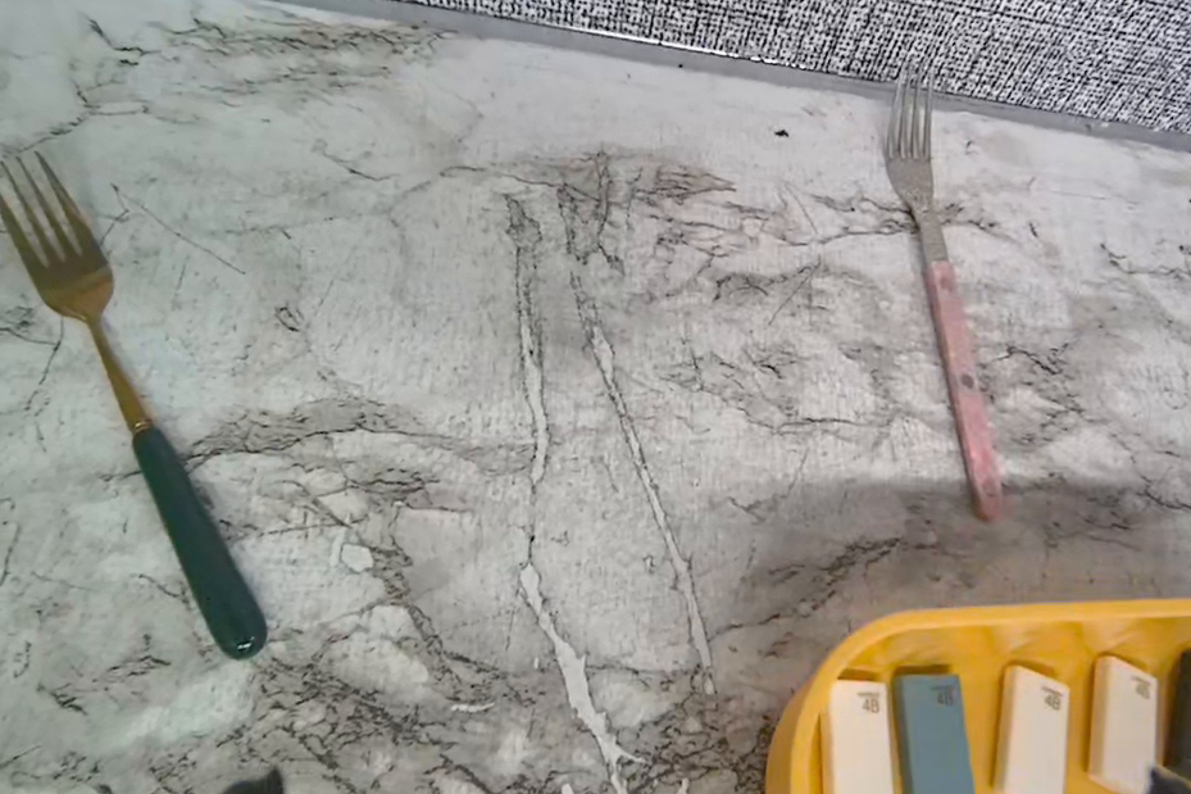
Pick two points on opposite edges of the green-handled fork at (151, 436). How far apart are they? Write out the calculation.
True size ≈ 20.5 cm
Edges: (13, 159), (258, 649)
Apparent size = √((258 - 13)² + (649 - 159)²) = 548 px
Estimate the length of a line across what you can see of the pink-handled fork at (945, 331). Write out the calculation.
True size ≈ 20.8 cm
Edges: (897, 81), (982, 518)
Apparent size = √((982 - 897)² + (518 - 81)²) = 445 px
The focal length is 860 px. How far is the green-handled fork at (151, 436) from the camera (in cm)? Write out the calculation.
Distance from the camera = focal length × true size / apparent size = 860 × 20.5 / 548 = 32.2 cm
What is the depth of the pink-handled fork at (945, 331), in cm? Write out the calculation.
Distance from the camera = focal length × true size / apparent size = 860 × 20.8 / 445 = 40.2 cm
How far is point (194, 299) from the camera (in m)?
0.326
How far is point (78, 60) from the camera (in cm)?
35.3
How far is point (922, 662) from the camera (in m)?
0.322
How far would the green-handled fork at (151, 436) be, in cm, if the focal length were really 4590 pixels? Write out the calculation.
Distance from the camera = focal length × true size / apparent size = 4590 × 20.5 / 548 = 171.7 cm
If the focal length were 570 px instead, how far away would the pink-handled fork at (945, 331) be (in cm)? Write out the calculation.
Distance from the camera = focal length × true size / apparent size = 570 × 20.8 / 445 = 26.6 cm
